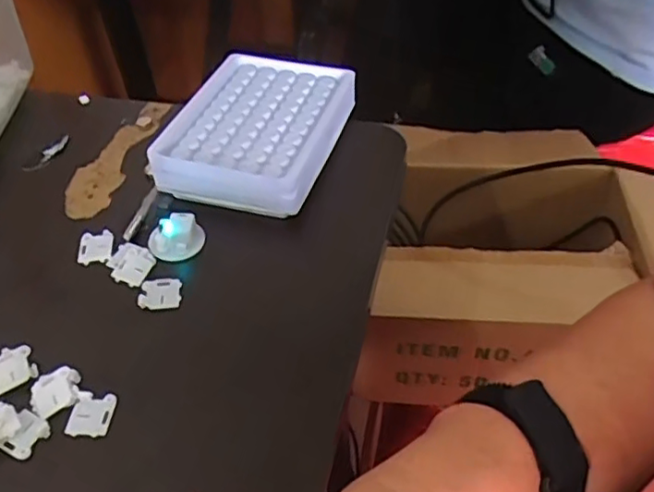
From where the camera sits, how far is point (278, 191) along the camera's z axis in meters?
0.36

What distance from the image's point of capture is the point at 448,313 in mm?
520

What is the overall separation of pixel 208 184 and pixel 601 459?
0.841 feet

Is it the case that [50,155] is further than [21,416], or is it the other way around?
[50,155]

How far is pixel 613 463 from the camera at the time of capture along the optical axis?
0.862 ft

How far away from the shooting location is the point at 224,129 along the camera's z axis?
1.312 ft

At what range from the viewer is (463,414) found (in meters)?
0.27

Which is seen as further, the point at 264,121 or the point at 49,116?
the point at 49,116

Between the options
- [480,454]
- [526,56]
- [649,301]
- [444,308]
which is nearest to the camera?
[480,454]

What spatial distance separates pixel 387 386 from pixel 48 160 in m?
0.37

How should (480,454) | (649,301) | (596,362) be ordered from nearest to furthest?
(480,454) → (596,362) → (649,301)

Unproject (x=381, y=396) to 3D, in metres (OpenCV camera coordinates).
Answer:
(0.055, 0.154, 0.629)

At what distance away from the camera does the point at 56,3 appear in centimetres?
78.0

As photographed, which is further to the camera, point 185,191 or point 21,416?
point 185,191

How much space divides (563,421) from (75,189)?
13.14 inches

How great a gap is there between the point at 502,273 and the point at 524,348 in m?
0.07

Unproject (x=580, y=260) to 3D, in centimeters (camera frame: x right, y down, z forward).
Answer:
(23.8, 1.3, 57.6)

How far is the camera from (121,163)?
0.43 metres

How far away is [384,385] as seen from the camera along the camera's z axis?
0.61m

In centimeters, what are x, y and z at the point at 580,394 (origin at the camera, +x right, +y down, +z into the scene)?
(11.3, 6.6, 27.4)

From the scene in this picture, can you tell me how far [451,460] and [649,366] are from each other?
0.383ft

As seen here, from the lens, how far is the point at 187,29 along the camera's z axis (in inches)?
45.20

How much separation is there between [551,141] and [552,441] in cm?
56.8
